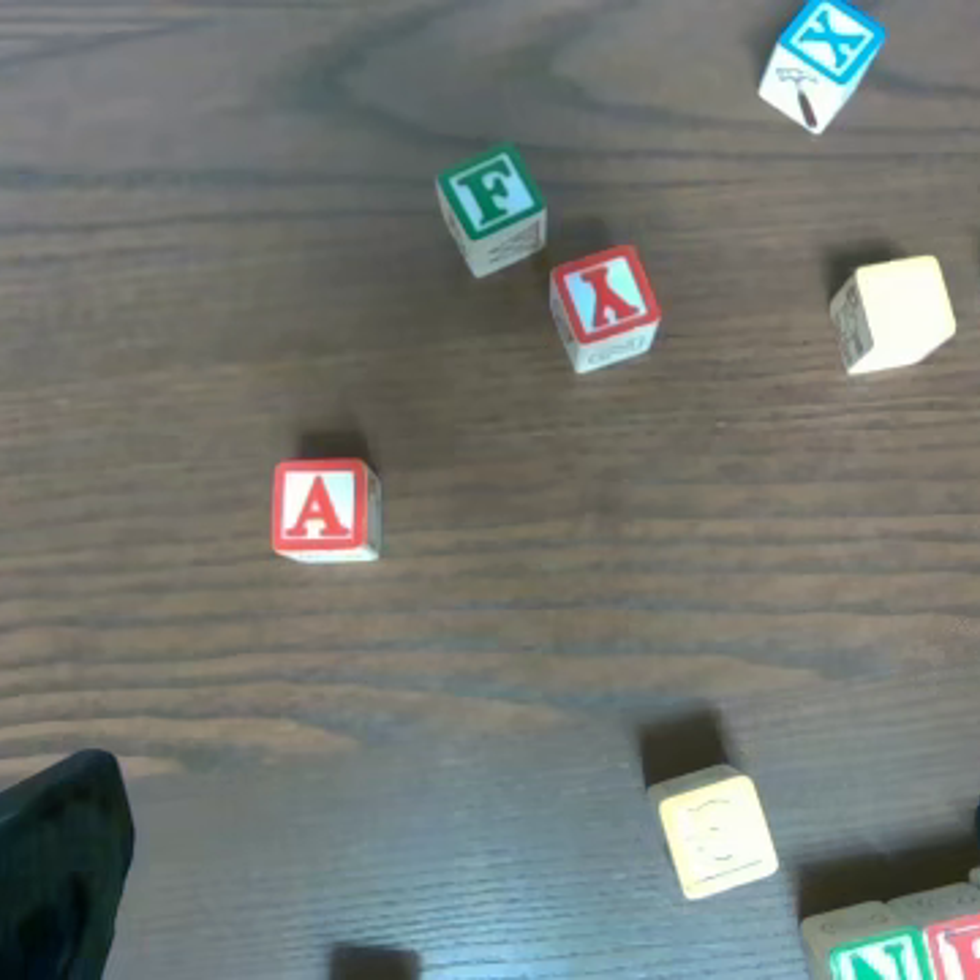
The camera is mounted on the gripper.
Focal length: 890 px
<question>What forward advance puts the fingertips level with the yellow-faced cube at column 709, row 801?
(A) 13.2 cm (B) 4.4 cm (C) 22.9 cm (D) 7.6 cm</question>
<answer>A</answer>
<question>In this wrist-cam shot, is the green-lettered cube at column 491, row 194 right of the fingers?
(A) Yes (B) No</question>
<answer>B</answer>
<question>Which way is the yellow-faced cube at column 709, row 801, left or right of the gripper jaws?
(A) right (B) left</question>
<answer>A</answer>
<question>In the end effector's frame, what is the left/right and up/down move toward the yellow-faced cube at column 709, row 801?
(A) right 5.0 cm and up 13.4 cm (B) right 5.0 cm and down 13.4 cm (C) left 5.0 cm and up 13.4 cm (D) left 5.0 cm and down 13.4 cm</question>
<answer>B</answer>
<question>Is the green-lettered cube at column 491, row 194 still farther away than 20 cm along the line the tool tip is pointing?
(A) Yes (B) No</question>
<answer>A</answer>
